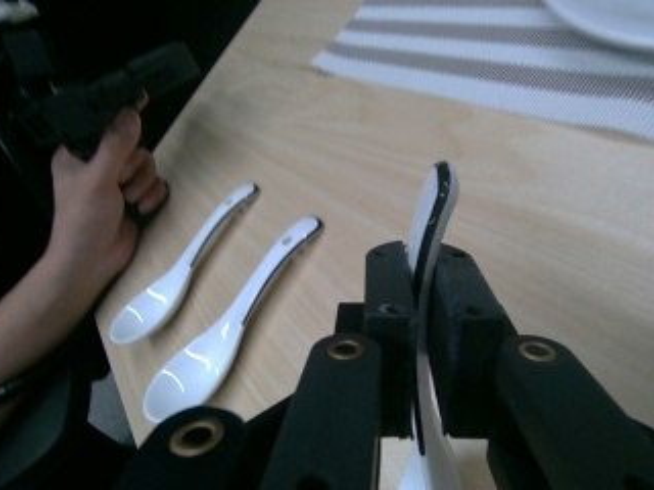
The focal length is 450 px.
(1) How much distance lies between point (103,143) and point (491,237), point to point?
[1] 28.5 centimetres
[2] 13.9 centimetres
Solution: 1
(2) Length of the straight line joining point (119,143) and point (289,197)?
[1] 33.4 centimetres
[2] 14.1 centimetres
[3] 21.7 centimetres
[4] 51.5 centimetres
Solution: 2
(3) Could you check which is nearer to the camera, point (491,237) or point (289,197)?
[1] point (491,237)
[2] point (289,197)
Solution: 1
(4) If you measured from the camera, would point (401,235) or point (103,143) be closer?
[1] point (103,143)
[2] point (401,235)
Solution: 2
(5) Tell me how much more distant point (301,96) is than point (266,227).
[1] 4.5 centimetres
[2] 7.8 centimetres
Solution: 1
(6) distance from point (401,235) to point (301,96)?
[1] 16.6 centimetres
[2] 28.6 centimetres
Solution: 1
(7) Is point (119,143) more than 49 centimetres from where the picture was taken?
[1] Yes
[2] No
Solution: 2
